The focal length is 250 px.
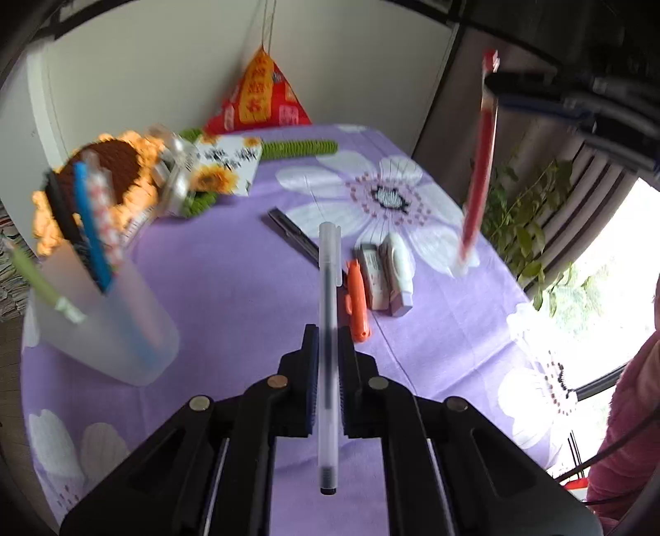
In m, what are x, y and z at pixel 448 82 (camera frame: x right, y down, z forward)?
(0.392, -0.625, 0.607)

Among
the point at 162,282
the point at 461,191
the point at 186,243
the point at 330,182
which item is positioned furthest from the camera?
the point at 461,191

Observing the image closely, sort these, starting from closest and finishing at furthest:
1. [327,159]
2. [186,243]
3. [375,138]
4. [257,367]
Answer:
[257,367], [186,243], [327,159], [375,138]

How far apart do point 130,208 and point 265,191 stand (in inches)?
6.00

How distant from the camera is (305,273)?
0.708ft

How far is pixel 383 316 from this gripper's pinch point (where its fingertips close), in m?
0.085

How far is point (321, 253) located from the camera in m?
0.140

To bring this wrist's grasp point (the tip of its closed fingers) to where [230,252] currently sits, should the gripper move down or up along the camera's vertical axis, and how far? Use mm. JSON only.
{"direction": "up", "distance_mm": 50}

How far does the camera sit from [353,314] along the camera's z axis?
18.9 cm

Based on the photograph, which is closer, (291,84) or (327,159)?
(327,159)

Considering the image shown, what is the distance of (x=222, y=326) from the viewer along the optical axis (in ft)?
0.574

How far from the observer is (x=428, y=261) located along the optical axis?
25.1cm

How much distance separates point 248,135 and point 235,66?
24.2 cm

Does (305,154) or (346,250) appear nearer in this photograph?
(346,250)

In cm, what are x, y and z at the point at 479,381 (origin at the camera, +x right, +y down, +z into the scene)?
(12.9, 9.8, 17.9)

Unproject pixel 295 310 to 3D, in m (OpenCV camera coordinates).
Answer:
(-0.028, 0.032, 0.195)

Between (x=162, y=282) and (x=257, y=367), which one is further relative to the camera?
(x=162, y=282)

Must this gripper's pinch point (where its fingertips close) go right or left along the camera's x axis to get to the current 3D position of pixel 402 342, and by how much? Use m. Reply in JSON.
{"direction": "right", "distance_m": 0.058}

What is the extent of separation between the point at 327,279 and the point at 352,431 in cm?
8.0

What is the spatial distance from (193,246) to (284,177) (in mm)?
139

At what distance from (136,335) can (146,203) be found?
0.550ft

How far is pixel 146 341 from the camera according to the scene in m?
0.116

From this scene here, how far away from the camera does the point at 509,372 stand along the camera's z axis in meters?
0.185

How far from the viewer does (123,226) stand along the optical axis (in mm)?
176

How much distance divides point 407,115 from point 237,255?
746 millimetres

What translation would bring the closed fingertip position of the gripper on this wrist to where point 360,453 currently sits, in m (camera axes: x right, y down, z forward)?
(0.020, 0.089, 0.006)

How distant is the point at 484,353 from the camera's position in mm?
195
